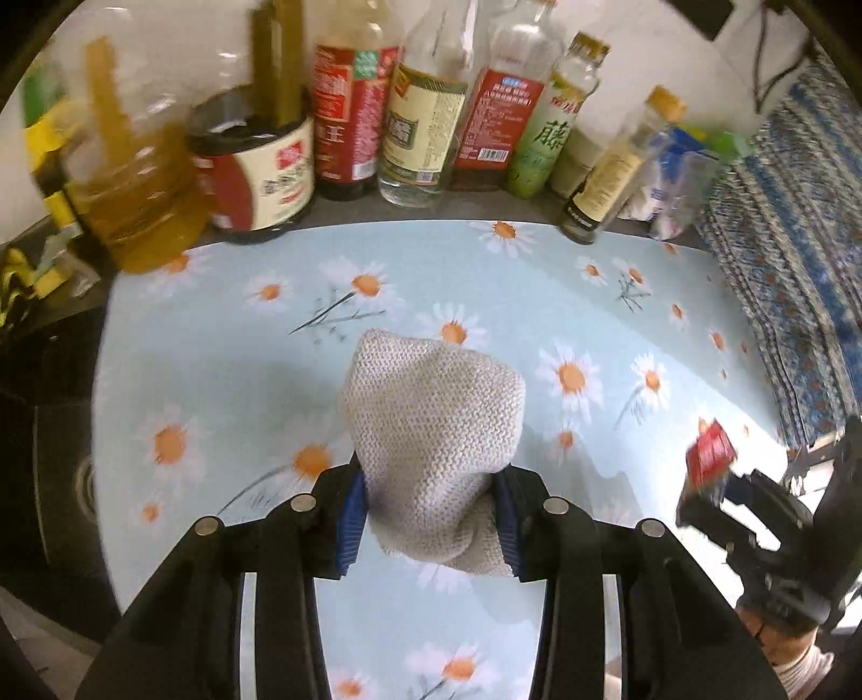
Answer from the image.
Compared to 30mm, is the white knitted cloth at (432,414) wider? yes
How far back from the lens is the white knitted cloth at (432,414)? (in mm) approx. 94mm
